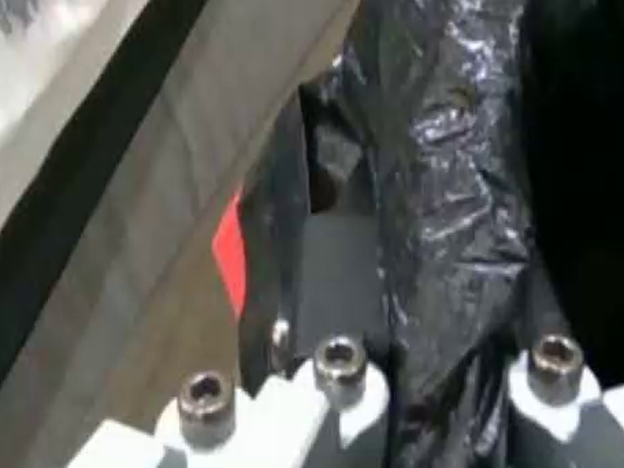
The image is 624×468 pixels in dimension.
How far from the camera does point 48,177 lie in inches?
16.98

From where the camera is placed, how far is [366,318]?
0.101m

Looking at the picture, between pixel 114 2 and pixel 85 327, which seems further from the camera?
pixel 85 327

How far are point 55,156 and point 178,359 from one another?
25.1cm

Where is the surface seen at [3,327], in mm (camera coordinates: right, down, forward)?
(-186, 42, 413)

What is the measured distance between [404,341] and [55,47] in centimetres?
31.8

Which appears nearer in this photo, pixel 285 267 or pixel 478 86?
pixel 478 86

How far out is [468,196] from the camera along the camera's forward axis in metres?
0.102

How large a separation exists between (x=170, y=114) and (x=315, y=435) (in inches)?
22.96

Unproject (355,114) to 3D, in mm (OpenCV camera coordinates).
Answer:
(9, -18, 131)

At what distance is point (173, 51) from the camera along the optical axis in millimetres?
558

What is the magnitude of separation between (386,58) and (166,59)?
17.90 inches

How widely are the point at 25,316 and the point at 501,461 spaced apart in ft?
1.299

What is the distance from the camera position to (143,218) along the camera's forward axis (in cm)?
64.6

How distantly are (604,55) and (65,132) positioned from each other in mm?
354

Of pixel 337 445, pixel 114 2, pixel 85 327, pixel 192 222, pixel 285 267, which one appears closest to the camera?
pixel 337 445

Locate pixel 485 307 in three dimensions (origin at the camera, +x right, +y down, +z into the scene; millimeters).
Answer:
(25, 8, 95)

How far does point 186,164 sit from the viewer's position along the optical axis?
2.234ft

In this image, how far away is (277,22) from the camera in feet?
2.489

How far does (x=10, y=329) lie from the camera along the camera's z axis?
41.9 centimetres

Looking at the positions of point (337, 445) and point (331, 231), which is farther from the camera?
point (331, 231)

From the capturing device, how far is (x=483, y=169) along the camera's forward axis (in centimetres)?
10.3

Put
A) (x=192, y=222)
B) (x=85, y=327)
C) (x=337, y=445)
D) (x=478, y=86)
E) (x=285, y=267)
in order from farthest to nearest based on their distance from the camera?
(x=192, y=222), (x=85, y=327), (x=285, y=267), (x=478, y=86), (x=337, y=445)
